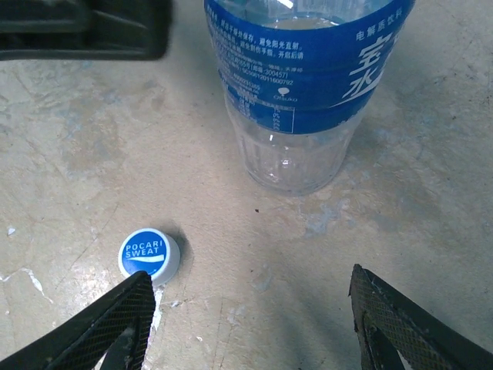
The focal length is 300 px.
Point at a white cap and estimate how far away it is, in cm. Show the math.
Pixel: (148, 250)
Opposite edges: (121, 246), (178, 265)
Size in the image = sqrt((178 - 121)^2 + (265 - 246)^2) = 60 px
Physical size: about 3.2 cm
Depth = focal length * physical size / size in the image = 300 * 3.2 / 60 = 16.0 cm
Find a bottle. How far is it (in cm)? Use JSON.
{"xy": [302, 62], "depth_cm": 8.3}
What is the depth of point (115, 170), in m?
0.198
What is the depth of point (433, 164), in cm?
17.9
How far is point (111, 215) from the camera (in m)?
0.185
